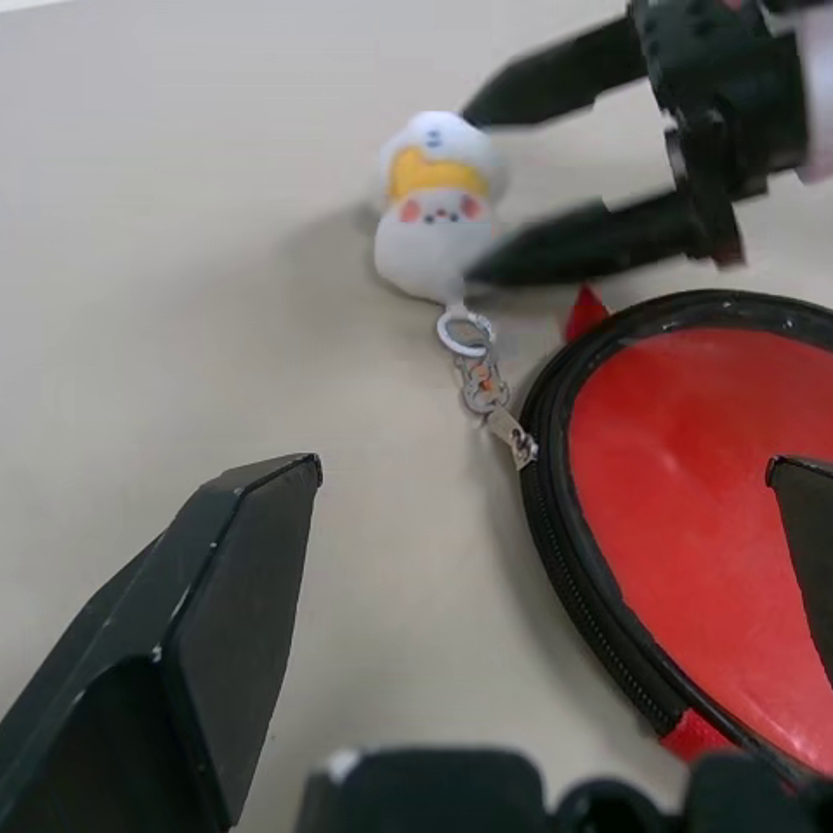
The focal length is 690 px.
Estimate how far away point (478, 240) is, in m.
0.242
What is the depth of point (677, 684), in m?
0.165
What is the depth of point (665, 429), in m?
0.219
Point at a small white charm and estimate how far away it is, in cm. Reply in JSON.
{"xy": [429, 202], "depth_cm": 24.2}
